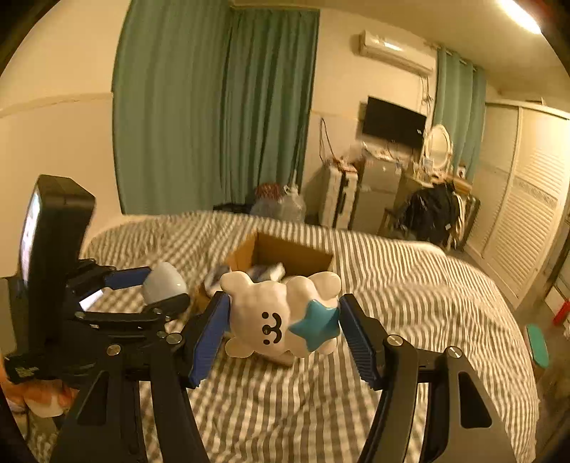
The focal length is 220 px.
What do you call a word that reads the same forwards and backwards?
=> It is called a palindrome.
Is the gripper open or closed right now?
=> It is partly open, with its fingers closed around a white figurine.
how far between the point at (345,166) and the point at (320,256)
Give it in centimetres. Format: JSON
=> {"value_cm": 167.0}
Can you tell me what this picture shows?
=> A black gripper is holding a white figurine with a blue star shape on it above a bed with striped bedding, in a bedroom with green curtains.
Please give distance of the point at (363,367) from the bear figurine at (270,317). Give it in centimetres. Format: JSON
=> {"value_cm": 5.0}
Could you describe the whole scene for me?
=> This is a bedroom with a bed covered in grey and white striped bedding, where an open cardboard box sits behind a white figurine held between two black gripper fingers. Long green curtains hang at the back, near a dark screen and an air conditioner on the wall. White louvred doors stand on the right, and another black device is visible on the left.
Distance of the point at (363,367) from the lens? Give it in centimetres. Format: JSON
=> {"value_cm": 7.3}
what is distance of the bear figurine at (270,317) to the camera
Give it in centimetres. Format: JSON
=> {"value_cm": 10.3}
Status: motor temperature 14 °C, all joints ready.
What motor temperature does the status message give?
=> 14 °C
